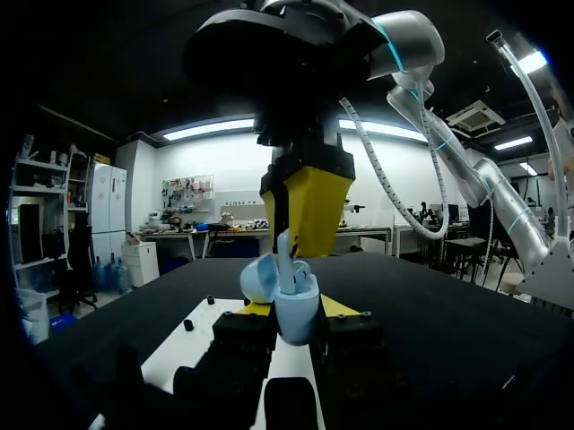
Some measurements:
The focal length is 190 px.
In the comparison between point column 149, row 214 and point column 294, row 251, the closer to the camera is point column 294, row 251.
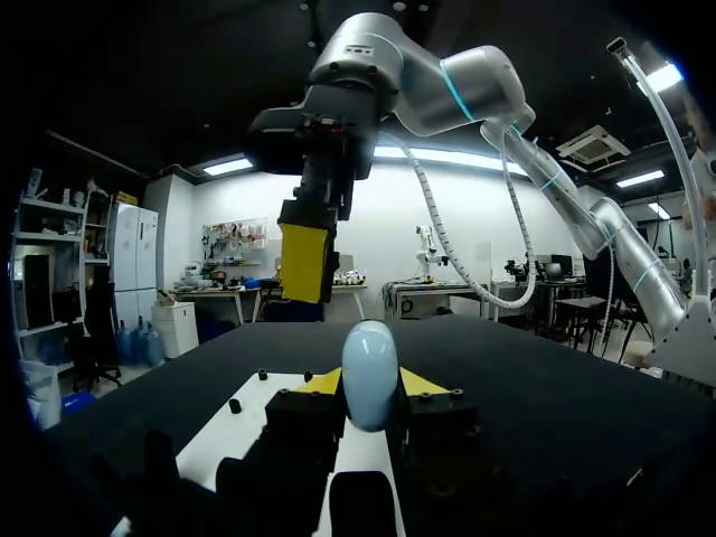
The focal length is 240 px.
In the comparison between point column 467, row 158 and point column 286, row 92, the closer to the camera is point column 286, row 92.
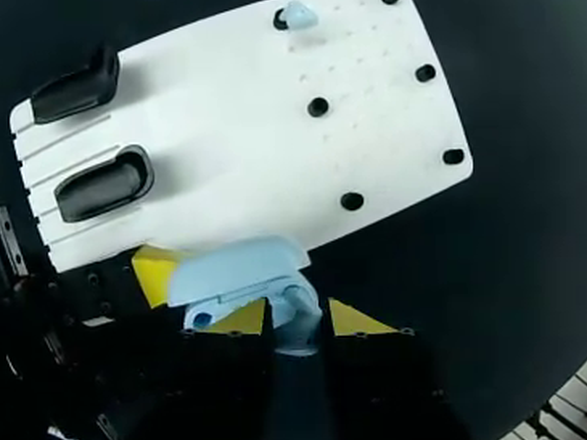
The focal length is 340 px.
In the comparison between the open case at column 237, row 272 and the white board at column 259, row 138, the closer to the camera is the open case.
